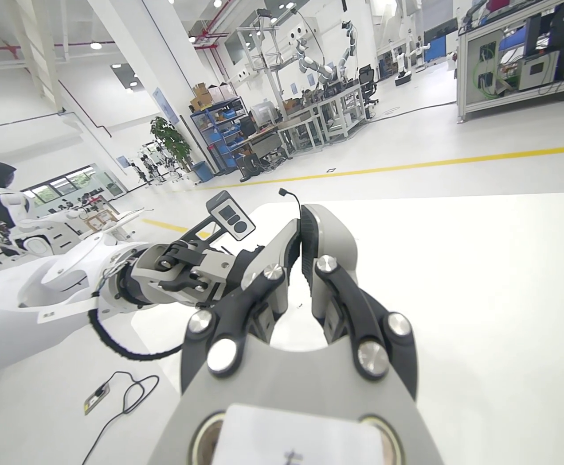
- What's the distance between the spot at (x=257, y=126) and the spot at (x=263, y=182), in metres? Round it. Reply in plain English.
- About 1.4 m, straight-line.
- please estimate depth for the spot at (x=251, y=277)
Measure in metres. Round it. Reply in plain English.
- I'd say 0.1 m.
- the depth at the spot at (x=257, y=126), in metres? Round it. Reply in plain English.
- The spot at (x=257, y=126) sits about 4.0 m away.
- If I drew a straight line from the spot at (x=327, y=160) to the spot at (x=251, y=277), how long would it be, in metres? Round it. Reply in plain English.
- About 3.3 m, straight-line.
- Depth reading at the spot at (x=327, y=160), in metres? Round it. Reply in plain English.
- About 3.1 m.
- Please give distance of the spot at (x=97, y=24) from the spot at (x=196, y=441). Measure in metres. Round it. Reply in plain English.
- About 7.8 m, straight-line.
